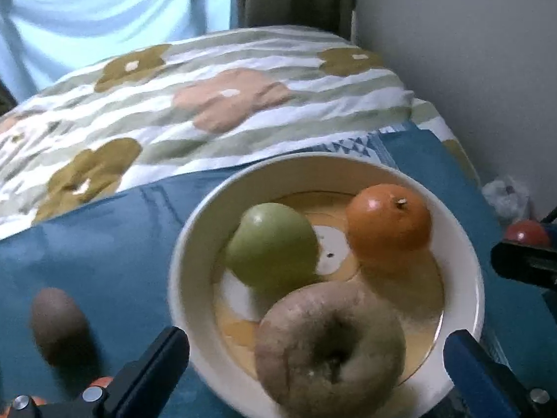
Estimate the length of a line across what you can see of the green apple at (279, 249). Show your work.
Physical size ≈ 5.2 cm
Endpoints: (249, 287), (305, 217)
Size in the image = √((305 − 249)² + (287 − 217)²) = 90 px
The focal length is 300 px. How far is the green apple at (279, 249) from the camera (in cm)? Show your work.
Depth = focal length × physical size / size in the image = 300 × 5.2 / 90 = 17.3 cm
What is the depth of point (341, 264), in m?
0.211
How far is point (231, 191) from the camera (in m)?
0.207
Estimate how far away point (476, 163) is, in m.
0.788
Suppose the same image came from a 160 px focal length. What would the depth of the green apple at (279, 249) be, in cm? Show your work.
Depth = focal length × physical size / size in the image = 160 × 5.2 / 90 = 9.2 cm
